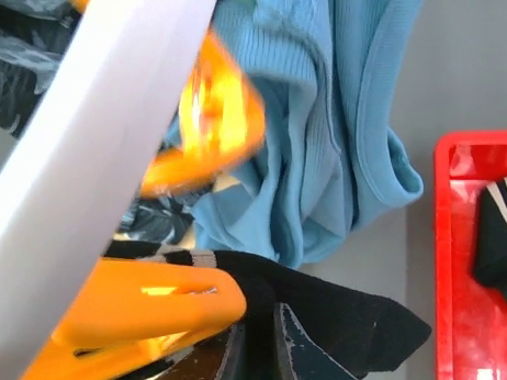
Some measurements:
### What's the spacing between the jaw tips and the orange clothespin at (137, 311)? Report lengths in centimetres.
Approx. 7 cm

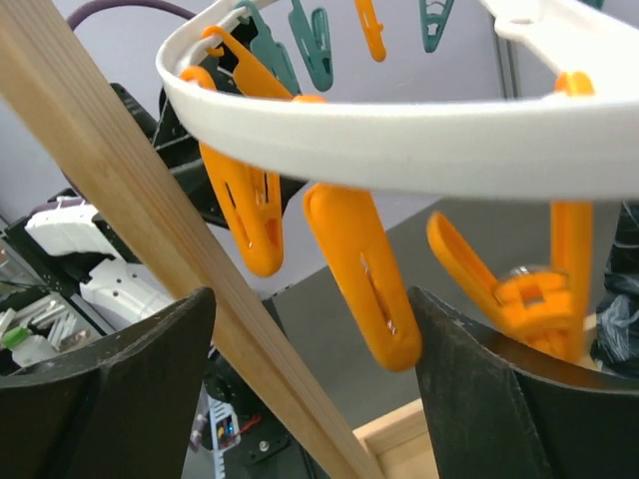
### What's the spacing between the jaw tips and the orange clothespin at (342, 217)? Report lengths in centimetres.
Approx. 6 cm

